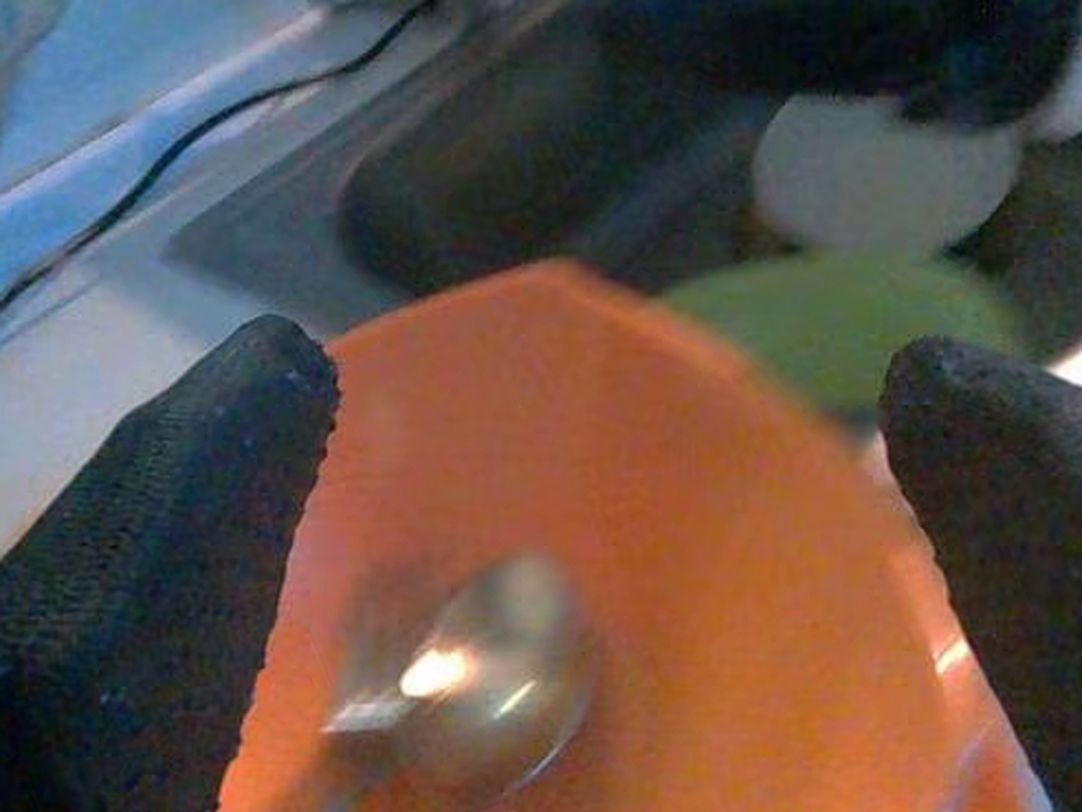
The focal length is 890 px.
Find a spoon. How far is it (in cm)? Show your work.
Position in the image: (484, 705)
Opposite edges: (405, 662), (521, 786)
Apparent size = √((521 − 405)² + (786 − 662)²) = 170 px
Actual size ≈ 4.1 cm
Distance from the camera = focal length × actual size / apparent size = 890 × 4.1 / 170 = 21.5 cm
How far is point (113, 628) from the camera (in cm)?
5.9
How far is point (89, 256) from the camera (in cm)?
44.5
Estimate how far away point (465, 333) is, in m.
0.244
